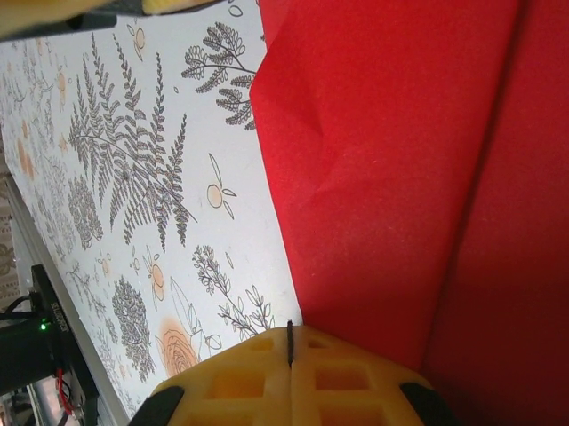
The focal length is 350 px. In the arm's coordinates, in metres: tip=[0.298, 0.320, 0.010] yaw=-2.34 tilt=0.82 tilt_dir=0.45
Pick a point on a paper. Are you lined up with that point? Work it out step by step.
Paper: pixel (391, 160)
Going straight down, the gripper lands at: (300, 339)
Error right in the image ≈ 0.026 m
Error up in the image ≈ 0.049 m
Image right, in the arm's axes = (cos(yaw), sin(yaw)) = (cos(-2.34), sin(-2.34)) = (-0.696, -0.718)
Image up, in the arm's axes = (-sin(yaw), cos(yaw)) = (0.718, -0.696)
Move = error right · image right + error up · image up = 0.026 · (-0.696, -0.718) + 0.049 · (0.718, -0.696) = (0.017, -0.053) m
Target = tip + move = (0.298, 0.320) + (0.017, -0.053) = (0.315, 0.267) m
Distance to move = √(0.017² + (-0.053)²) = 0.056 m
Lined up (within 0.02 m)? 0.056 ≥ 0.02, so no
